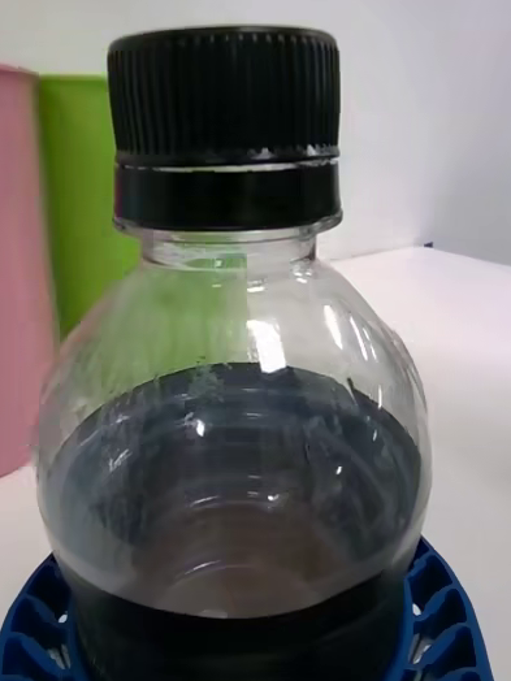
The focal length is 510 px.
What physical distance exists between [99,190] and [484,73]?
84.1 cm

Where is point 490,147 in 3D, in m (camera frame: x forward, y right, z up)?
(1.002, 0.451, 0.370)

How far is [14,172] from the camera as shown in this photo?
0.265 m

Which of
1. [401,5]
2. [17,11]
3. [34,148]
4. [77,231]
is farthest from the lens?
[401,5]

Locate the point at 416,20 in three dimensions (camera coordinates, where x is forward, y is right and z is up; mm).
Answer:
(749, 229, 456)

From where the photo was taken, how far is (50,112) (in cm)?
30.6

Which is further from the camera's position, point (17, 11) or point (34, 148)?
point (17, 11)

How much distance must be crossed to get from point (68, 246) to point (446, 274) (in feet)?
2.029

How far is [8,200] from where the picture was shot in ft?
0.866

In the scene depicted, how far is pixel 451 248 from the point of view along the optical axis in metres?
1.047

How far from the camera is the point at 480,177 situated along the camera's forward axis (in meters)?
1.015

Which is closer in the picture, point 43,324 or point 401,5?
point 43,324

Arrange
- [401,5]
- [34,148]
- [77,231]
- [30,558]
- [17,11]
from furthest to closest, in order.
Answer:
[401,5] > [17,11] > [77,231] > [34,148] > [30,558]

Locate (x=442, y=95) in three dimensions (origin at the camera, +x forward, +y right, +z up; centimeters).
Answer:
(84.9, 30.3, 39.7)

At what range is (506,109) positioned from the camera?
985 mm

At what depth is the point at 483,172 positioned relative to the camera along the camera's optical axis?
1016 millimetres

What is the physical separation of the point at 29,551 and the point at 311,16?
65.5 centimetres

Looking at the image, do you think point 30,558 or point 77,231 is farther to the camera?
point 77,231

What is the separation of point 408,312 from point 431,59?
0.443 meters

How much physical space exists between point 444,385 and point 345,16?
50.2 cm

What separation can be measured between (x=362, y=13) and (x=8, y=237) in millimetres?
617

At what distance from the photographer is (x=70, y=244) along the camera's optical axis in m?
0.341

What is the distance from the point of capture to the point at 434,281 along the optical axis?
0.754 metres
